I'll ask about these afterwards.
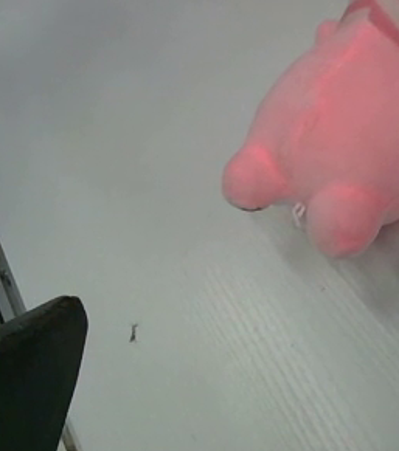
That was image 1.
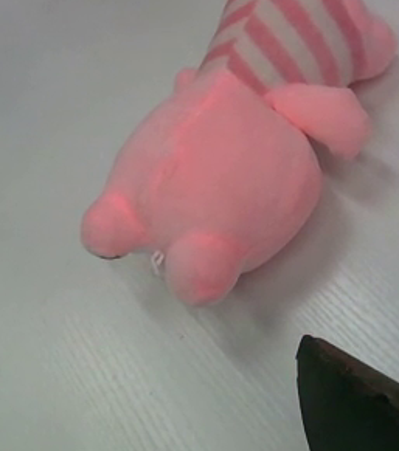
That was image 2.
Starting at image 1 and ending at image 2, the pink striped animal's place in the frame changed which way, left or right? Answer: left
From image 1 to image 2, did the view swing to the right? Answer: yes
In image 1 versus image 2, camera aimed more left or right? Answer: left
